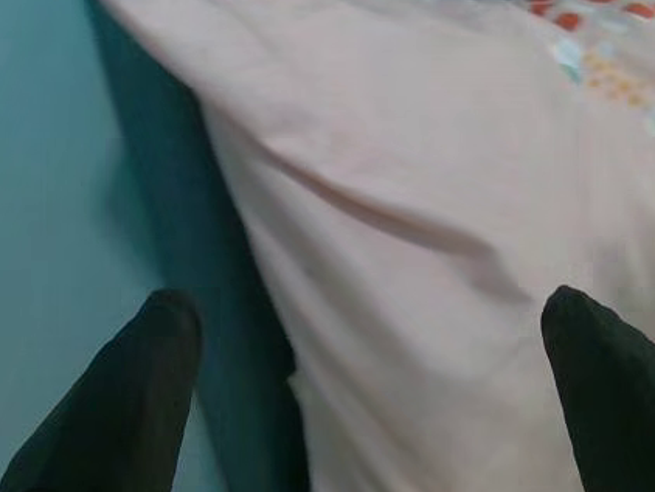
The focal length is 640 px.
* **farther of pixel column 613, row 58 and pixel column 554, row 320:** Pixel column 613, row 58.
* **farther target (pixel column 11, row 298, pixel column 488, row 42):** Pixel column 11, row 298.
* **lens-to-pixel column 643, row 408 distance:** 7.9 centimetres.
